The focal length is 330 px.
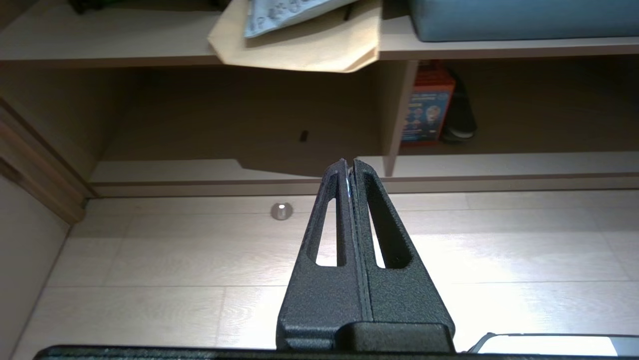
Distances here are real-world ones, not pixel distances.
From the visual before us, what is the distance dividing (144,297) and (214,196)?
0.300 meters

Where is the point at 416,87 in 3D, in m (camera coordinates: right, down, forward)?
(0.221, -0.221, 0.750)

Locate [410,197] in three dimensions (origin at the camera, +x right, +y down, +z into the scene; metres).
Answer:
(0.245, 0.038, 0.891)

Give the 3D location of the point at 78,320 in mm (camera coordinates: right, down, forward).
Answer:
(-545, 309, 725)

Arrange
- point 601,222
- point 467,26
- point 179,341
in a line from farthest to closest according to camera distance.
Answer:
point 601,222
point 179,341
point 467,26

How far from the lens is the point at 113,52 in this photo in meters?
0.585

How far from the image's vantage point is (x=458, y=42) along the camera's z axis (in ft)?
1.863

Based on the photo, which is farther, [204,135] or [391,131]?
[204,135]

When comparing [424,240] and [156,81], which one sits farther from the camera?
[156,81]

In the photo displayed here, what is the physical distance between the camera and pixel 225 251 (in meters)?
0.813

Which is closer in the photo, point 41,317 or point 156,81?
point 41,317

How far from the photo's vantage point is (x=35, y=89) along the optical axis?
717 mm

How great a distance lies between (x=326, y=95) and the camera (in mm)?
1039

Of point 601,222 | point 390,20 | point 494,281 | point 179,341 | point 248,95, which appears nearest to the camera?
point 390,20

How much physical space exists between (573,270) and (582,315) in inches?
4.08

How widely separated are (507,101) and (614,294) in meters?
0.577

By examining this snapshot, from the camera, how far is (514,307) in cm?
71.4

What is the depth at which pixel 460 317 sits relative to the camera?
2.309 feet

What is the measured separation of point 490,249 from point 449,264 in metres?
0.117

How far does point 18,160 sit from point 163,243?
35.7cm

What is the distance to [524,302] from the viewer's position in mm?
719

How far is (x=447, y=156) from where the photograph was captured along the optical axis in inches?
34.33

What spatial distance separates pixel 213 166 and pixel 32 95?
1.347ft
